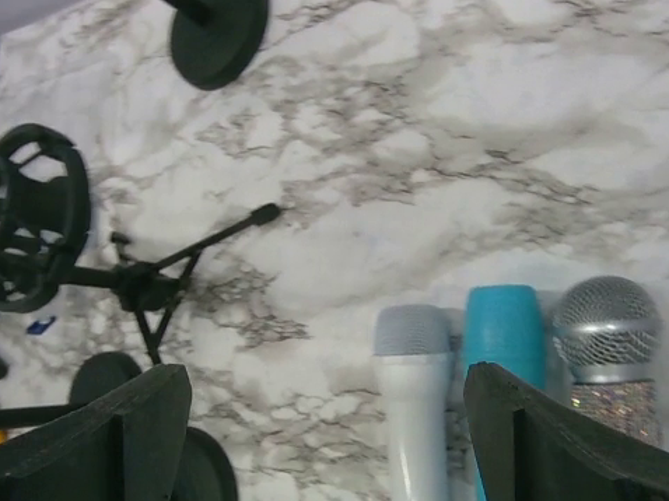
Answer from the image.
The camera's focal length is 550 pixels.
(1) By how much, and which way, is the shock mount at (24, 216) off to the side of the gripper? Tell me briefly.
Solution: From here, 0.143 meters to the left.
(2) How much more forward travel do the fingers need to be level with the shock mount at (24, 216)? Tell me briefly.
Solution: Estimated 0.112 meters.
